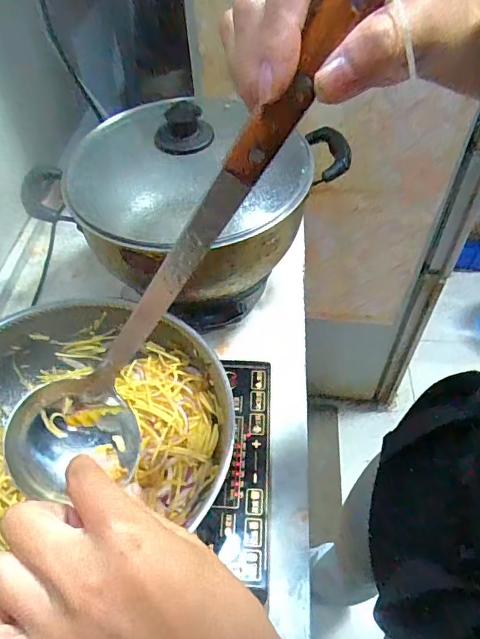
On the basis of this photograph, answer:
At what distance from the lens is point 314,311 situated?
3.717 feet

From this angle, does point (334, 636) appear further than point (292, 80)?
Yes

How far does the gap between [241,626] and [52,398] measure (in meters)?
0.153

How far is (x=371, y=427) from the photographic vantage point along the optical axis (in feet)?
4.423

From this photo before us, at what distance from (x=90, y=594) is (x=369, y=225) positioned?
2.941 ft

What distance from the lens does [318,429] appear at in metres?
1.409

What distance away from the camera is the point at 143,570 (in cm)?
15.4

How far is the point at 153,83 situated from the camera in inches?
58.09

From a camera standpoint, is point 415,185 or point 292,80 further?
point 415,185

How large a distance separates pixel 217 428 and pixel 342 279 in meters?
0.688

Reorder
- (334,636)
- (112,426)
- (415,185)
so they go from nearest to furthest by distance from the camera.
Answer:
1. (112,426)
2. (415,185)
3. (334,636)

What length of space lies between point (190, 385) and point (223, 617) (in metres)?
0.355

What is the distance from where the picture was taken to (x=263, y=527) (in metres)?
0.452

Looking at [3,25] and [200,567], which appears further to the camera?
[3,25]

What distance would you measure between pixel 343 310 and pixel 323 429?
454 mm

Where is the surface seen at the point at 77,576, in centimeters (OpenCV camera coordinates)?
(-5.8, 9.3, 15.3)

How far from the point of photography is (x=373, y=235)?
0.967 metres

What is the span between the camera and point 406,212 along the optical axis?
3.043 ft

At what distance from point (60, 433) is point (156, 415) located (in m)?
0.222

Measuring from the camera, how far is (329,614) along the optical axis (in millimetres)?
1055

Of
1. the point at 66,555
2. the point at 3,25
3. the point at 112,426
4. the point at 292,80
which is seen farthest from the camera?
the point at 3,25

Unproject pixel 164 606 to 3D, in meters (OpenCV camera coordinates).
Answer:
(-0.027, 0.102, 0.151)

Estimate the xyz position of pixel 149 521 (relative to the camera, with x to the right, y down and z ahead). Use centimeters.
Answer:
(-3.5, 7.9, 17.0)
